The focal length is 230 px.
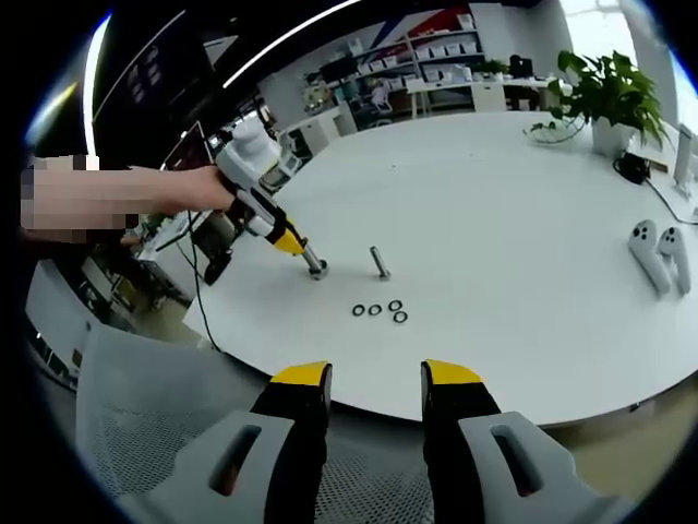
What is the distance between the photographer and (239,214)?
261 millimetres

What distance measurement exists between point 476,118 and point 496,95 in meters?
2.055

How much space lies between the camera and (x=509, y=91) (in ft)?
7.497

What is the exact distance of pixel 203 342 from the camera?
39.8cm

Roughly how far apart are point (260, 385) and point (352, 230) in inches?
13.25

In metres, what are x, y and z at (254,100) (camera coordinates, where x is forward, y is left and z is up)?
(4.137, 2.756, 3.942)

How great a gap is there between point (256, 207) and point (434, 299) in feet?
0.853

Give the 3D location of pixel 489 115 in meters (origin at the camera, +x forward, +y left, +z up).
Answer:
(0.792, -0.560, 0.673)

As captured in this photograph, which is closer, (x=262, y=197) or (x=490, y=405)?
(x=490, y=405)

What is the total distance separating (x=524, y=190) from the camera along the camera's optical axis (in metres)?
0.373

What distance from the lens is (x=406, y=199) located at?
1.575 ft

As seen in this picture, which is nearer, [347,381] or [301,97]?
[347,381]

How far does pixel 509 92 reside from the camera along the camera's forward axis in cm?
229.7

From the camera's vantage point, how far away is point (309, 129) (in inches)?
126.04

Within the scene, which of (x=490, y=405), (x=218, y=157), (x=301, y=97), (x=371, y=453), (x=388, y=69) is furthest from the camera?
(x=301, y=97)

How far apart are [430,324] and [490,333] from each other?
2.96 inches

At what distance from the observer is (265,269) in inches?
19.19

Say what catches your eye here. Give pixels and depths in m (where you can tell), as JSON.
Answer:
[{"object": "potted plant", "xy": [611, 93]}, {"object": "grey mesh chair", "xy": [164, 437]}, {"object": "stud", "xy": [316, 265], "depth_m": 0.386}]
